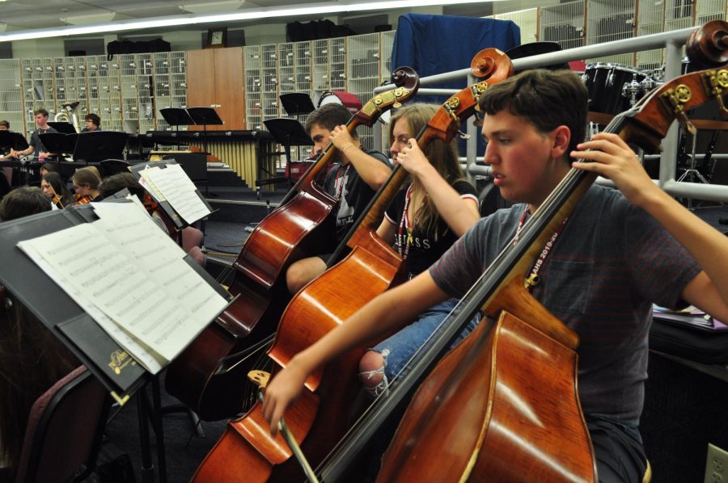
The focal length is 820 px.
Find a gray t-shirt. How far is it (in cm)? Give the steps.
Pixel: (592, 287)
Edges: (495, 212), (648, 333)
Span in pixels = √((648 − 495)² + (333 − 212)²) = 195 px
Actual span ≈ 47.6 cm
Distance from the camera = focal length × actual span / span in pixels = 820 × 47.6 / 195 = 200.2 cm
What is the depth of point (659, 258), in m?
1.886
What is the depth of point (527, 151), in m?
2.038
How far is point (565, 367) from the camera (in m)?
1.839
